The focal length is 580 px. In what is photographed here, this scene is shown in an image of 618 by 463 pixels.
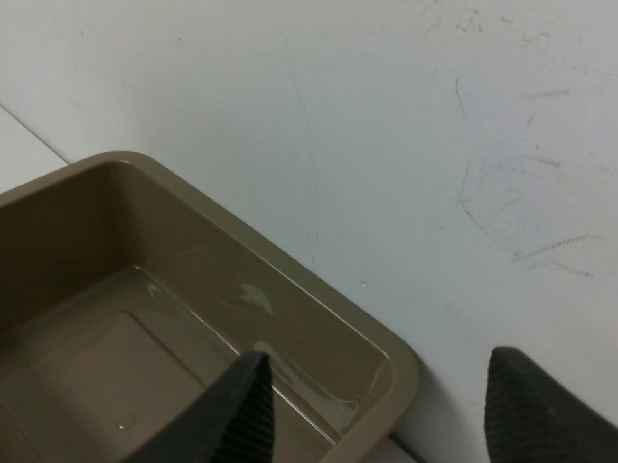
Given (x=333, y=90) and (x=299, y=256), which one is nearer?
(x=333, y=90)

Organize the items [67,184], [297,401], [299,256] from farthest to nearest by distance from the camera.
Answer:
[67,184] > [297,401] > [299,256]

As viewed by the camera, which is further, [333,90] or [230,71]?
[230,71]

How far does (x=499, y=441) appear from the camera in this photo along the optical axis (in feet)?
0.343

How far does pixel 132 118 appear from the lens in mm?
447

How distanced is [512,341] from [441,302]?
0.040 m

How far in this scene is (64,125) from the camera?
57.1cm

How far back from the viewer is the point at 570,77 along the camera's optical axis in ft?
0.590

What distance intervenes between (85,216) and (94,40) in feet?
0.417

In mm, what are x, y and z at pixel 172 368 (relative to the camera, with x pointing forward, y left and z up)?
(423, 96, -97)

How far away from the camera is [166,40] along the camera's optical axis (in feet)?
1.163

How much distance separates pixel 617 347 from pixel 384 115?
13.2cm

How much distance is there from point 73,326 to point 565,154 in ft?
1.247

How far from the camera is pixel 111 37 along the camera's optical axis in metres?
0.407

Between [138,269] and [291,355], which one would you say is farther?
[138,269]

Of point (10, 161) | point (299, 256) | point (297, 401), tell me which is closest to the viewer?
point (299, 256)

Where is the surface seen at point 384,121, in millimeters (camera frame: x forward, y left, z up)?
(251, -33, 47)

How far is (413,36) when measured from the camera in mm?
218

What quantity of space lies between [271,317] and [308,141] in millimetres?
138

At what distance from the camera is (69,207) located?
44.7 cm

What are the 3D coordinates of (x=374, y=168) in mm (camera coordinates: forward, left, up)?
(270, -31, 29)

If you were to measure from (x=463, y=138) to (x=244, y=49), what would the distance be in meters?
0.133

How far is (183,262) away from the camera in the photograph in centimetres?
44.6
